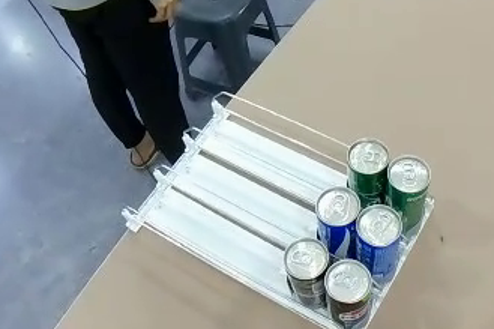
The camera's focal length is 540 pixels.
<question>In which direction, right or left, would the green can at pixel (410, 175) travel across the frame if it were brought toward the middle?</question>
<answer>left</answer>
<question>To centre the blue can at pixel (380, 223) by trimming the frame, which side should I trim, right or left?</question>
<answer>left</answer>
